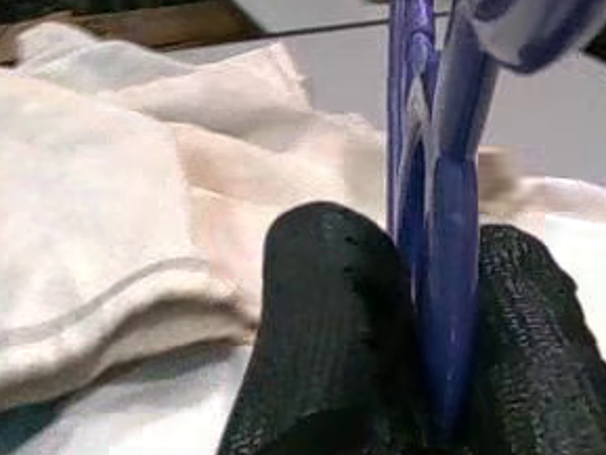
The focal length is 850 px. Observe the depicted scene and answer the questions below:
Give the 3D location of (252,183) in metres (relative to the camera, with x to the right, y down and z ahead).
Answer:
(-0.019, -0.016, 0.323)

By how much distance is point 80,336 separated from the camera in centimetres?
24.4

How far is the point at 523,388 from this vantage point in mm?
63

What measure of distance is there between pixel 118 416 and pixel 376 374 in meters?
0.20

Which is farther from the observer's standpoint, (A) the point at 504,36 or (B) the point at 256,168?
(B) the point at 256,168

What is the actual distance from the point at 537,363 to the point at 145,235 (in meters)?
0.22

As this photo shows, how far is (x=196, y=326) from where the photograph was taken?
0.25 meters

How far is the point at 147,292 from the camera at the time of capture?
25.0cm

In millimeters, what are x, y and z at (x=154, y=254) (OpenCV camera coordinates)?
(-46, 9, 264)

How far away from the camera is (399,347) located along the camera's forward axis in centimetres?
6.8

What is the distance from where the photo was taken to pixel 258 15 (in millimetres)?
841

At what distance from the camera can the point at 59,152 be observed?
0.30 m

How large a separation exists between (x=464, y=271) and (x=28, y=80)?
299 millimetres

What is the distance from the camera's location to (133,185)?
290 mm

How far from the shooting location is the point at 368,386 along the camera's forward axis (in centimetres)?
6.3

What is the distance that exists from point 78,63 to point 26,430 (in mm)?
190

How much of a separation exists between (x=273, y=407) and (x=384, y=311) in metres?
0.01

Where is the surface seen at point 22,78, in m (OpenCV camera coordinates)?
(-0.111, -0.058, 0.335)
